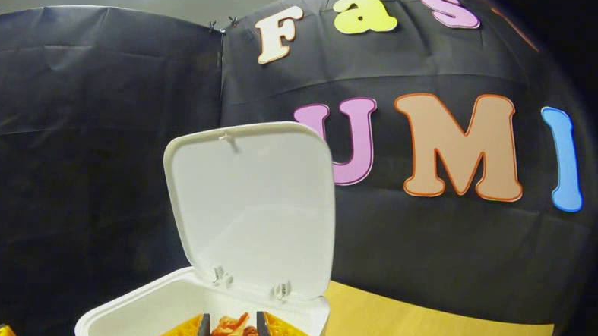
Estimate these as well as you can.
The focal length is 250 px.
<question>closest to cam between the point at (x=176, y=103) and the point at (x=304, y=111)?</question>
<answer>point at (x=304, y=111)</answer>
<question>Is the point at (x=105, y=240) farther from the camera than the point at (x=391, y=116), or is it the other way around?</question>
<answer>point at (x=105, y=240)</answer>
<question>distance camera the point at (x=375, y=133)
Report lengths in m.</question>
<answer>0.725</answer>
<question>the depth at the point at (x=49, y=226) (m)?</question>
<answer>0.709</answer>
<question>Along the viewing direction, how far away is the point at (x=365, y=172) (m)?</question>
<answer>0.737</answer>
